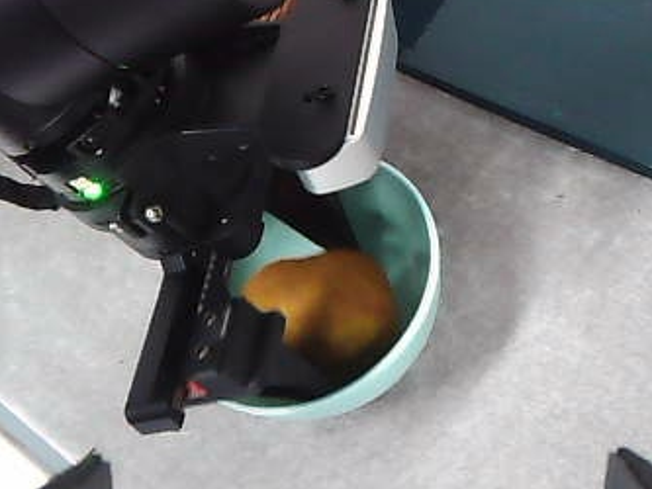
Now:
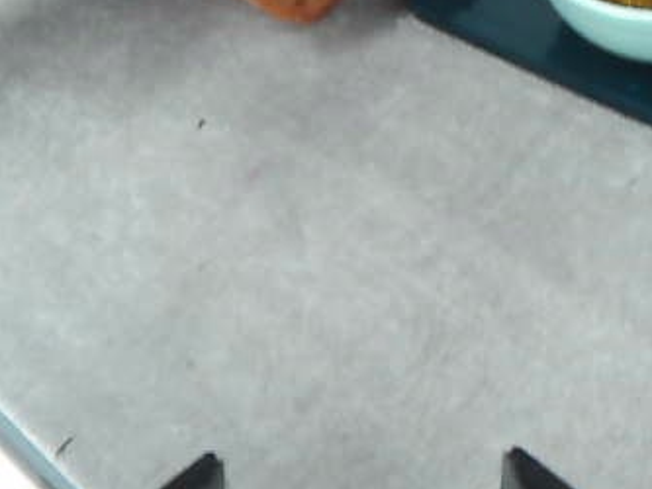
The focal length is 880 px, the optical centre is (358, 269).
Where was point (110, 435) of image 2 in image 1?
[129, 442]
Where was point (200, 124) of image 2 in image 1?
hidden
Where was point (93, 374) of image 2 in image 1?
[109, 390]
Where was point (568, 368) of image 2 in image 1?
[514, 359]
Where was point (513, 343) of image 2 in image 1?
[468, 341]
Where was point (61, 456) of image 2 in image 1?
hidden
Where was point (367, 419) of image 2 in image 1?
[348, 414]
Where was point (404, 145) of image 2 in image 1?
hidden
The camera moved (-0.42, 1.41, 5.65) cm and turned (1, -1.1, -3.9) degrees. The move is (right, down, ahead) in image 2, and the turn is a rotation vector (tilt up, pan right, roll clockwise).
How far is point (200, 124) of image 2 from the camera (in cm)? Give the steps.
In image 1: hidden, so can't triangulate
Depth ≈ 41.5 cm
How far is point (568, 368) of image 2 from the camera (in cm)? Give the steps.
In image 1: (514, 359)
Lens distortion: small
With the camera's turn undone = (514, 359) rotated by (-1, 1.1, 3.9) degrees = (525, 386)
Shift in x = 525 − 568 = -43 px
Pixels from centre = 525 − 358 = 167 px
Depth = (focal length × move right − pixels from centre × move ahead) ÷ shift = (880 × (-0.42) − 167 × 5.65) ÷ (-43) = (-369.6 − 943.55) ÷ (-43) = -1313.15 ÷ (-43) = 30.5 cm
